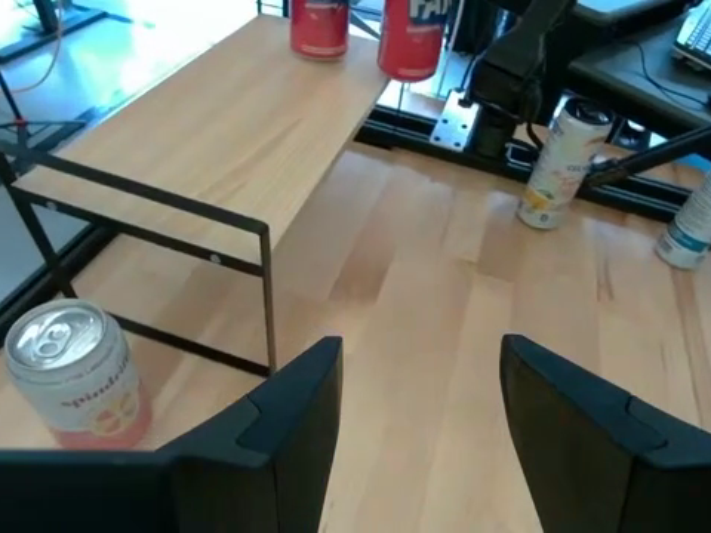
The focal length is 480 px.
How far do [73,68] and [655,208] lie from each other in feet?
9.110

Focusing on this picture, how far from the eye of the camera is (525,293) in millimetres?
527

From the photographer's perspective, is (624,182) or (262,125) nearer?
(262,125)

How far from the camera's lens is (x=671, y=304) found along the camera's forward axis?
0.537 metres

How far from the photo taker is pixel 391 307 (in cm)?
49.6

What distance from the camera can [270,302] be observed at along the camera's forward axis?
0.353 m

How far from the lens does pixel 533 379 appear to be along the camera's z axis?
0.273ft

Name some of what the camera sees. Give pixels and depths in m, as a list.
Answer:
- pink can (77, 376): 0.292 m

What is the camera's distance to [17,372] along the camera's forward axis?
286 mm

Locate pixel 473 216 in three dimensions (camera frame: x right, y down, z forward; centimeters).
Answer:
(15.1, -6.3, 60.9)

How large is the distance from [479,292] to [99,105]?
7.682 feet

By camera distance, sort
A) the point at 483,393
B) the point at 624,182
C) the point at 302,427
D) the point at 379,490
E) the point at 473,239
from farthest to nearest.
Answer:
the point at 624,182 > the point at 473,239 > the point at 483,393 > the point at 379,490 > the point at 302,427

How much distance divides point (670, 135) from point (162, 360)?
2.690ft

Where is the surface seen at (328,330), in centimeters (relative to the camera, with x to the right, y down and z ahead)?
(-2.6, 6.3, 46.8)

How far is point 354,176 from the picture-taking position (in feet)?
2.105

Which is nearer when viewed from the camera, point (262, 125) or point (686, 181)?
point (262, 125)

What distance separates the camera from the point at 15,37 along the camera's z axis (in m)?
2.540

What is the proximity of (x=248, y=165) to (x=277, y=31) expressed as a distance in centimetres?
27.7
